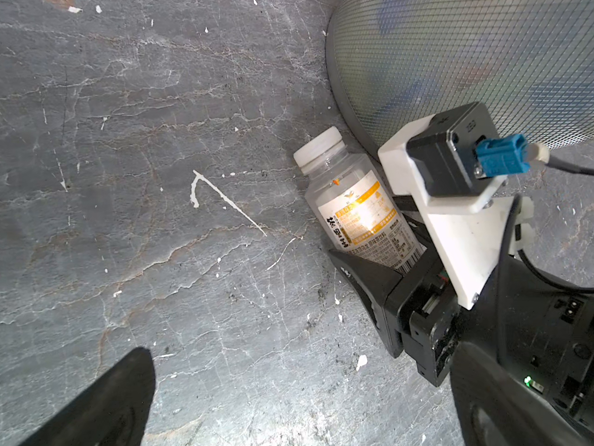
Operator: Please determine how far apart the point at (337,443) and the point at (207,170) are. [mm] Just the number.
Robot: 214
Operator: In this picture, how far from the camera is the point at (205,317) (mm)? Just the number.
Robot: 220
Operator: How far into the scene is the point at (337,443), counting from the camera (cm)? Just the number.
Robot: 25.3
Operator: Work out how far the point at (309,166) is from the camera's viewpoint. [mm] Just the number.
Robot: 236
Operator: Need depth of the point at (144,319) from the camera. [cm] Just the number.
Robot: 20.4
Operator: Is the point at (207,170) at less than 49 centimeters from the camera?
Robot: yes
